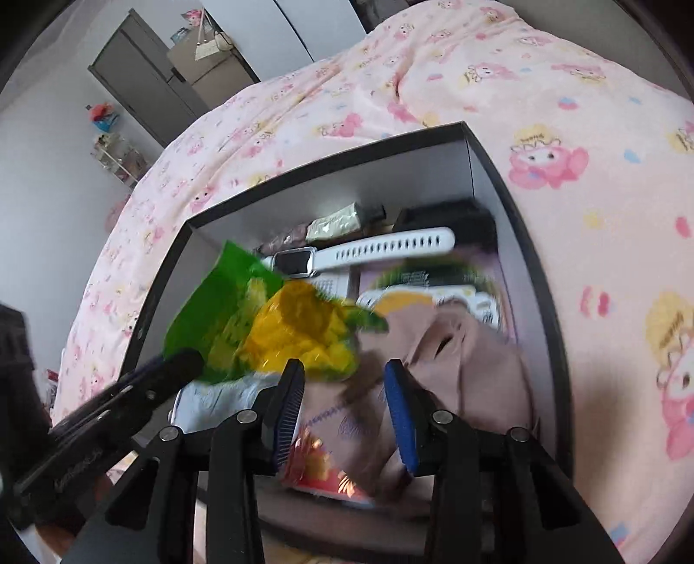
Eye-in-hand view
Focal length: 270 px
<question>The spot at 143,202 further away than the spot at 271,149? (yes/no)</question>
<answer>Yes.</answer>
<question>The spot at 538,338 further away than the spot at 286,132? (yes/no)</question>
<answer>No.</answer>
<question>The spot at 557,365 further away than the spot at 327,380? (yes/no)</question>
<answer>No.</answer>
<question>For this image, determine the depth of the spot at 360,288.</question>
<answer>0.199m.</answer>
